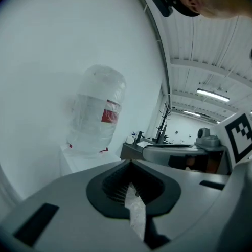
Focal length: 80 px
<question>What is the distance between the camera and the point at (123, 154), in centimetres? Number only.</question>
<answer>106.3</answer>
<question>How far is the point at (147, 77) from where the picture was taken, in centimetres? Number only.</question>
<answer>110.7</answer>
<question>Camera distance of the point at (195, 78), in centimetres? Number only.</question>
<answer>162.3</answer>
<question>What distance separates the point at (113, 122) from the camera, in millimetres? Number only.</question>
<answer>385</answer>
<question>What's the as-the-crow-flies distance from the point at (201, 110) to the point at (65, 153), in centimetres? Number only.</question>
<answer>543.3</answer>
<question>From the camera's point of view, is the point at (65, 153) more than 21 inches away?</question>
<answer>No</answer>
